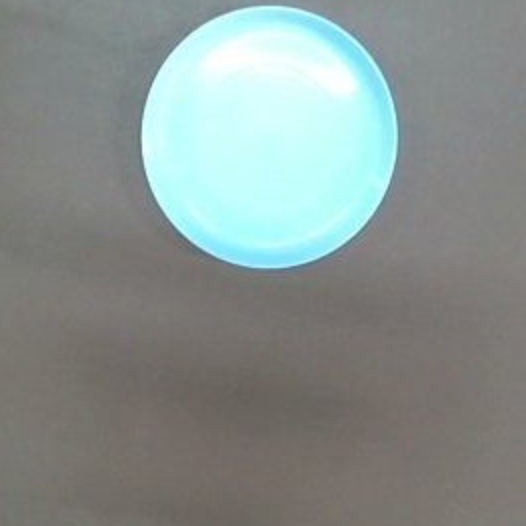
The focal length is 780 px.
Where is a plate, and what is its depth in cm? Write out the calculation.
Pixel: (269, 113)
Edge pixels: (270, 7), (270, 267)
Apparent size = 267 − 7 = 260 px
Actual size ≈ 18.6 cm
Distance from the camera = focal length × actual size / apparent size = 780 × 18.6 / 260 = 55.8 cm
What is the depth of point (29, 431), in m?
0.633
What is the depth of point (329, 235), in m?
0.587
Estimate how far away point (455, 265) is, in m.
0.604
